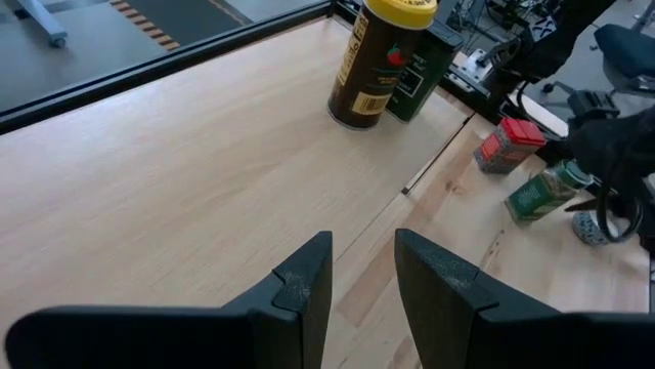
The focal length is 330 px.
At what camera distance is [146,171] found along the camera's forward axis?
21.1cm

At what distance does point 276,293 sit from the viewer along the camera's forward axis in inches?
2.53

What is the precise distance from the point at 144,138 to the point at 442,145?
0.817 feet

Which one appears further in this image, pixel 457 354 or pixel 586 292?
pixel 586 292

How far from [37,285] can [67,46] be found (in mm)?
1772

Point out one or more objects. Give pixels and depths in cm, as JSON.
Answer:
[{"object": "yellow-lidded jar", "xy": [379, 59], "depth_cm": 23.9}]

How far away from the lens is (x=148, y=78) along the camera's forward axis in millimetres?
441

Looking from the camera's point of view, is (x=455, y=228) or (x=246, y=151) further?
(x=455, y=228)

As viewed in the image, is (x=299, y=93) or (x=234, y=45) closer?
(x=299, y=93)

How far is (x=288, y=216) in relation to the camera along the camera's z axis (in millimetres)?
221

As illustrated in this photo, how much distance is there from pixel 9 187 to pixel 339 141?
21.1cm

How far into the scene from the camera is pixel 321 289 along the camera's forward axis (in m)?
0.079

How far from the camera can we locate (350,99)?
0.270 m

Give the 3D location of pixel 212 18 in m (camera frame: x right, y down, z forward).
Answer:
(-0.660, -0.944, 1.848)

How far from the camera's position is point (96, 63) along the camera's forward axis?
1.441m

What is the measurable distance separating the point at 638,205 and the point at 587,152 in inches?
2.97

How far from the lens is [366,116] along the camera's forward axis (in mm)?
281

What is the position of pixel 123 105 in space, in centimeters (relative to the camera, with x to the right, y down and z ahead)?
(-14.8, -5.9, 23.6)
